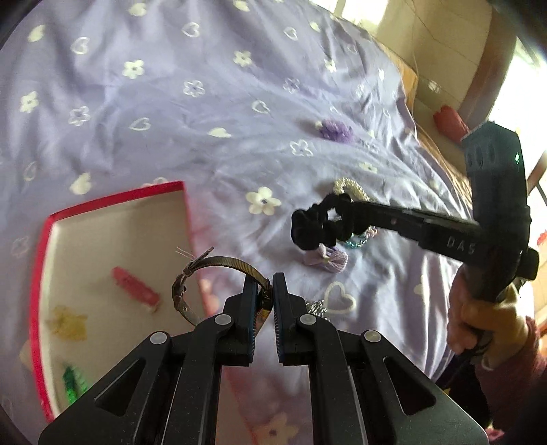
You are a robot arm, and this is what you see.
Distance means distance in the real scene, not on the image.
<question>From point (187,81), how far is point (160,182)?</question>
<answer>25.4 centimeters</answer>
<question>From point (137,123), how far is point (263,260)?</question>
<answer>31.5 centimeters</answer>
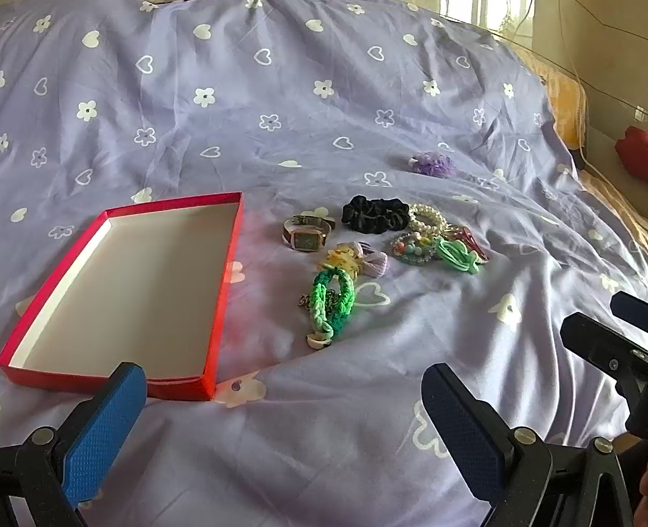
<question>From point (178,255), how far is point (193,406)?</question>
<answer>21.2 centimeters</answer>
<question>From point (70,352), how far is point (175,171)?</question>
<answer>36.1 centimeters</answer>
